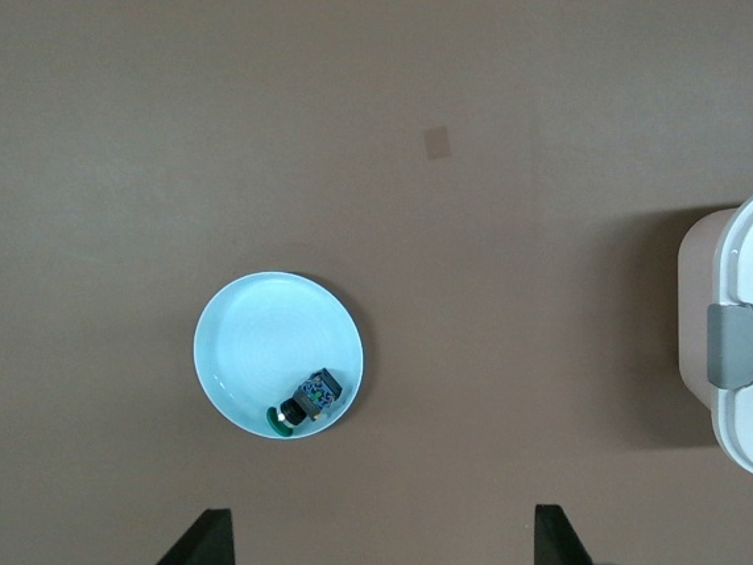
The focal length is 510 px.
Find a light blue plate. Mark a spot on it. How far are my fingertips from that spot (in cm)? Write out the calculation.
Where the fingertips would meet: at (387, 516), depth ≈ 16.4 cm
Light blue plate: at (244, 330), depth ≈ 56.2 cm
Forward = object depth − fingertip depth = 56.2 − 16.4 = 39.8 cm
Right of the fingertips ≈ -18.2 cm
Down from the fingertips ≈ -5.3 cm
Straight-line distance = √(forward² + right² + down²) = √(39.8² + (-18.2)² + (-5.3)²) = 44.1 cm
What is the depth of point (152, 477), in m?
0.606
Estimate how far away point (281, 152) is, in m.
0.525
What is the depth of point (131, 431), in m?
0.597
